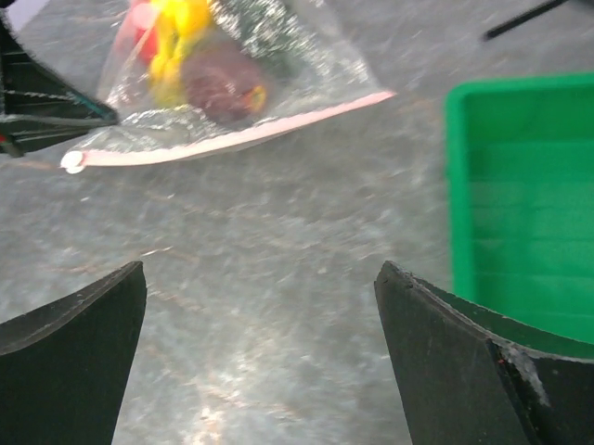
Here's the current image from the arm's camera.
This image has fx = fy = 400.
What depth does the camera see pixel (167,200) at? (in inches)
Approx. 15.1 in
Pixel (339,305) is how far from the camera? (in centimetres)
Approx. 30.6 cm
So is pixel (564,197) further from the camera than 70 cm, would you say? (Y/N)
N
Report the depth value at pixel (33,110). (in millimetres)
Approx. 290 mm
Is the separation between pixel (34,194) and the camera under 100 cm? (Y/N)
Y
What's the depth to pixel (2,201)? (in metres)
Approx. 0.436 m
